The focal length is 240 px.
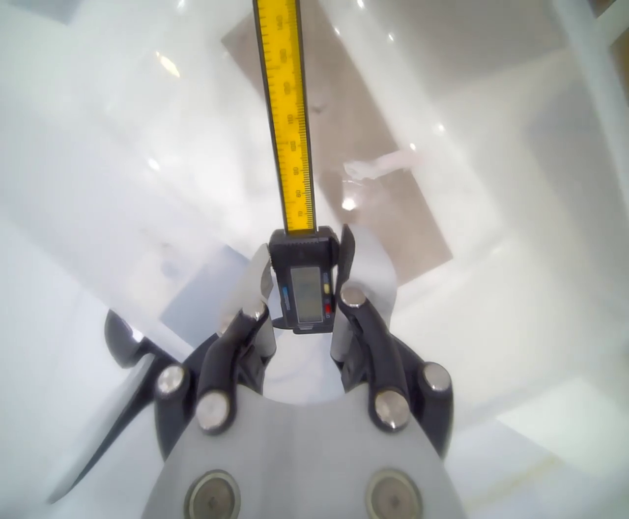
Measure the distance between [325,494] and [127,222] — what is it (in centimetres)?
22.0

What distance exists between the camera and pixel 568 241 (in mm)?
180

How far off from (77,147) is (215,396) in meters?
0.216

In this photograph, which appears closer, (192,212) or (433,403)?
(433,403)

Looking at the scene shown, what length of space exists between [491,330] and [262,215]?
0.235m

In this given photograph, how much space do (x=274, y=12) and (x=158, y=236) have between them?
17.6 cm

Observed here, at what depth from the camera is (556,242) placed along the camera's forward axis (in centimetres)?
18.1

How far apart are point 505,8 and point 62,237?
0.371 m

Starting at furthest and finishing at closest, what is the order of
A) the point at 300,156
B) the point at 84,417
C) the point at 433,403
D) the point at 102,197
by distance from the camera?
the point at 84,417
the point at 102,197
the point at 300,156
the point at 433,403

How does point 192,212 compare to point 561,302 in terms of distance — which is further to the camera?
point 561,302

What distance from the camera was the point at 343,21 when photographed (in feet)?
0.436

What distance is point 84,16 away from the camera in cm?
13.3

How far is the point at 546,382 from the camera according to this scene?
9.63 inches

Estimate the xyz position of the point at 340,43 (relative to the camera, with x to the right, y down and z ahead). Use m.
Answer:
(0.018, -0.123, 0.137)

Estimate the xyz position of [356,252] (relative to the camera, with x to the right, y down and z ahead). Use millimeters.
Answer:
(20, 1, 105)

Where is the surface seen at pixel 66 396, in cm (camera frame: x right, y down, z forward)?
(-33.5, 20.2, 29.6)

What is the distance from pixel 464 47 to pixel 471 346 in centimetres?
24.5

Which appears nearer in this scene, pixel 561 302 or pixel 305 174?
pixel 305 174

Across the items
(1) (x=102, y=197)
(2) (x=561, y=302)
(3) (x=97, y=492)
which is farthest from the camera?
(3) (x=97, y=492)

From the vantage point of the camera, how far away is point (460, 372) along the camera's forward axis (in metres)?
0.240

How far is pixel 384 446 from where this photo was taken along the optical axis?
5.1cm

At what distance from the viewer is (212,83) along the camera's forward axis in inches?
5.81

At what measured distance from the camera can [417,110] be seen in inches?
5.89
